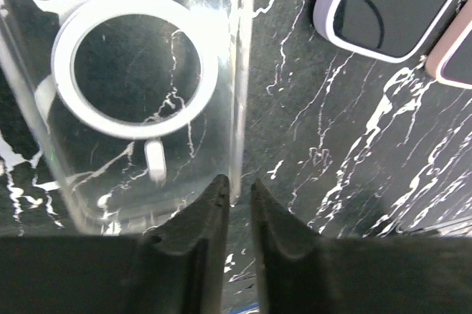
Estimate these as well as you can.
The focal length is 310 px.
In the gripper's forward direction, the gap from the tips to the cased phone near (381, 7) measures 5.5 cm.
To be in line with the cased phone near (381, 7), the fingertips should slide 6.5 cm to the right.
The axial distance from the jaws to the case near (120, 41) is 1.5 cm.
